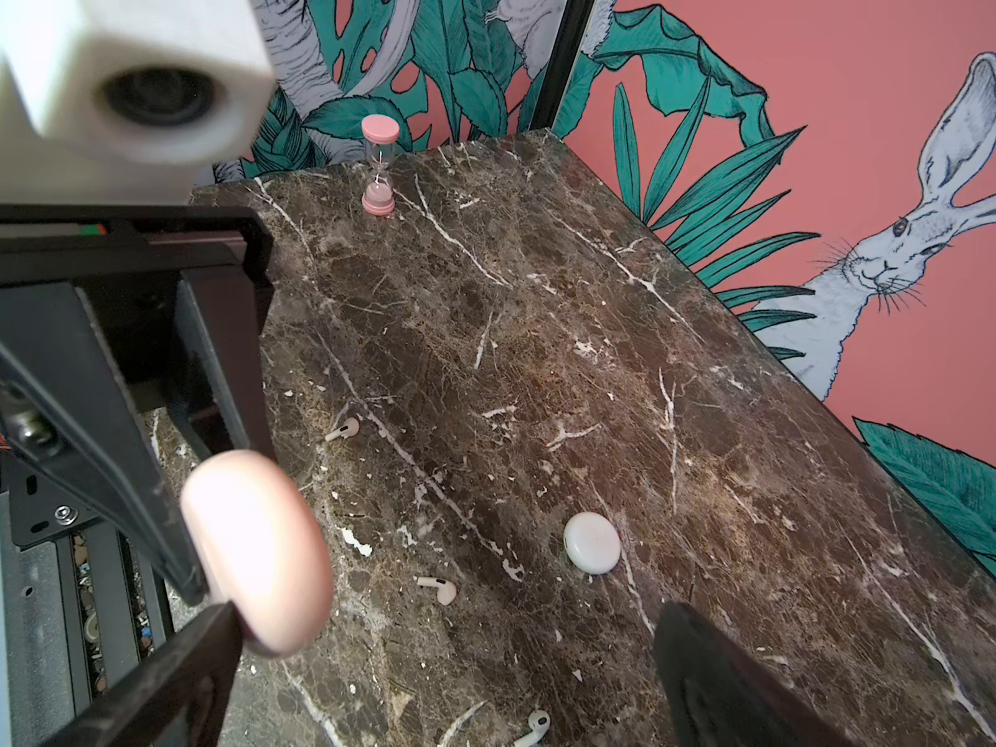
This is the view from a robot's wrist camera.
Q: Let me know the depth of the earbud located at (x=447, y=589).
A: 13.2 inches
Q: Tell me whether the jaws would still fall short of the marble once pushed 30 inches along their axis. Answer yes or no.
A: no
Q: Checking alignment with the marble: does the arm go left or right?
A: right
